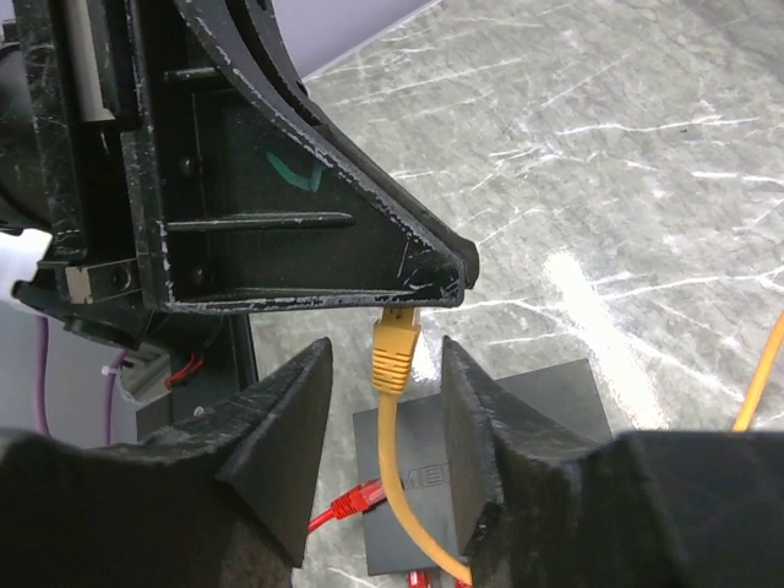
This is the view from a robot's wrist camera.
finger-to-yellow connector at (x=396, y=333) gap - 0.8 centimeters.
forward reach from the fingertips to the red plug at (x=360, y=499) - 0.9 centimeters.
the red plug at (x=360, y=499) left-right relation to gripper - Left.
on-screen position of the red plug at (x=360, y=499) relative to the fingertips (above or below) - Below.
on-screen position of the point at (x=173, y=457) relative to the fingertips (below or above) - Below.
